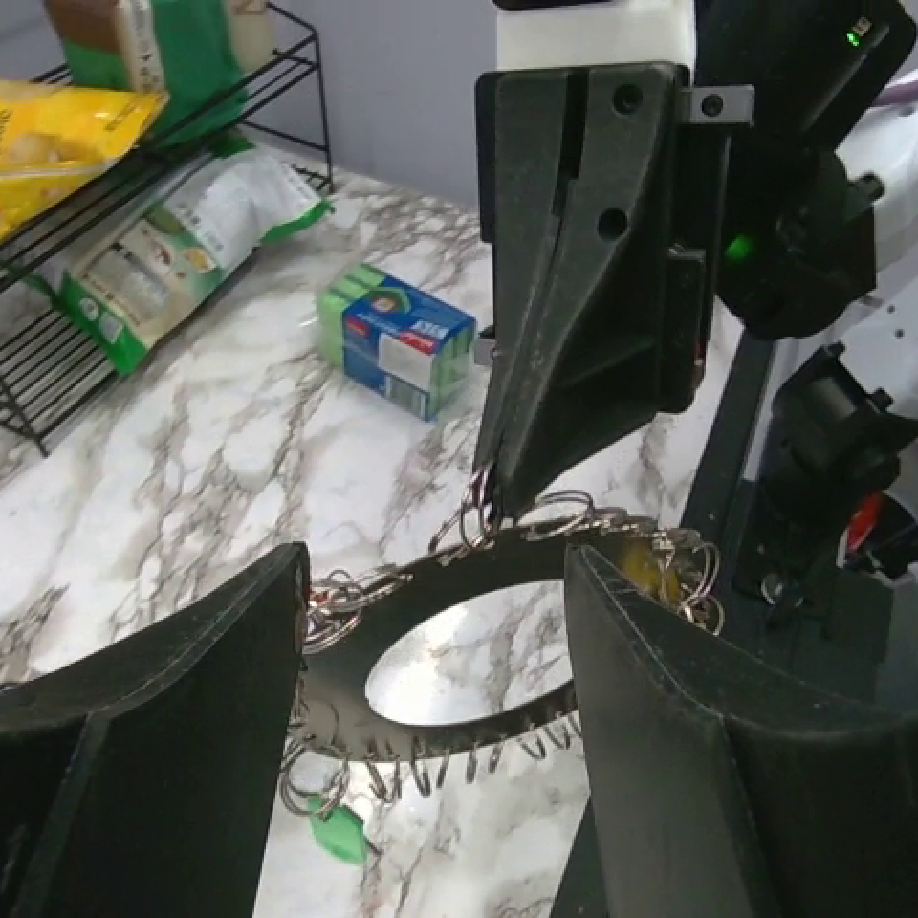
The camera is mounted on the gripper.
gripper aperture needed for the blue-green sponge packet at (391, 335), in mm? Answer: I'd say 91mm.
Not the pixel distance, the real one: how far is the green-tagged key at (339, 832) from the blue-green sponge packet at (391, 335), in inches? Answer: Looks like 13.9in.
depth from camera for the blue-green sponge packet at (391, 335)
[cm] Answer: 58.8cm from the camera.
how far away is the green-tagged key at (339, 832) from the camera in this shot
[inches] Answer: The depth is 17.1in.
